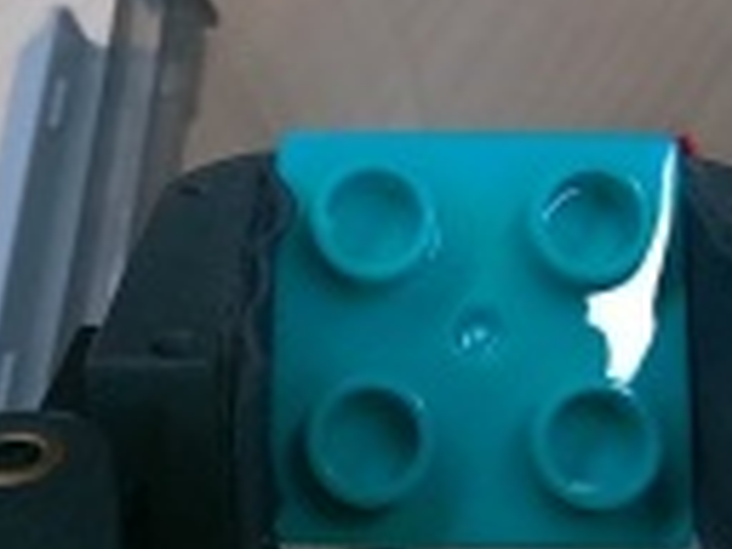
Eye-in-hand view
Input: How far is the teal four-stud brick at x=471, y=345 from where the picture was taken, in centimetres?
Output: roughly 10.8 centimetres
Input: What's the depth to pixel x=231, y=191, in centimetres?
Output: roughly 10.6 centimetres
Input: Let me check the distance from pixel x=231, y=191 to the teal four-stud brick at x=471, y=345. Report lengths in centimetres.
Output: roughly 2.5 centimetres
